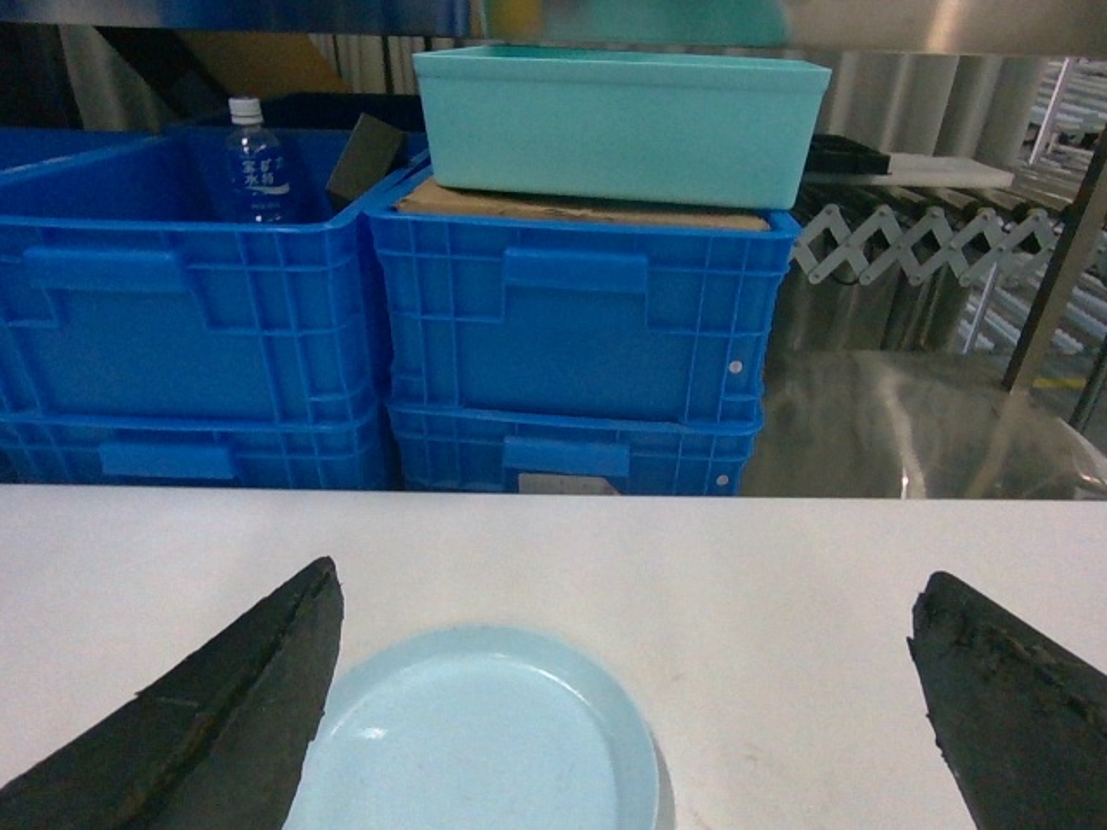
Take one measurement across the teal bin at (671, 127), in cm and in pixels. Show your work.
Physical span ≈ 29.7 cm
Edges: (424, 110), (810, 137)
Span in the image = √((810 - 424)² + (137 - 110)²) = 387 px
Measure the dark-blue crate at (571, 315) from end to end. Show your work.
Physical span ≈ 28.8 cm
Edges: (391, 315), (771, 317)
Span in the image = √((771 - 391)² + (317 - 315)²) = 380 px
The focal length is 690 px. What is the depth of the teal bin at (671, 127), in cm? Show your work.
Distance = focal length · physical span / span in the image = 690 · 29.7 / 387 = 53.0 cm
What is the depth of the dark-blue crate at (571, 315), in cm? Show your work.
Distance = focal length · physical span / span in the image = 690 · 28.8 / 380 = 52.3 cm
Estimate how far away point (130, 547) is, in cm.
48.2
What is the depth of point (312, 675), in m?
0.088
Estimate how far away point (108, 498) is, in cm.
52.8
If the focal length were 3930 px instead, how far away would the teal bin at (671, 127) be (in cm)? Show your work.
Distance = focal length · physical span / span in the image = 3930 · 29.7 / 387 = 301.6 cm
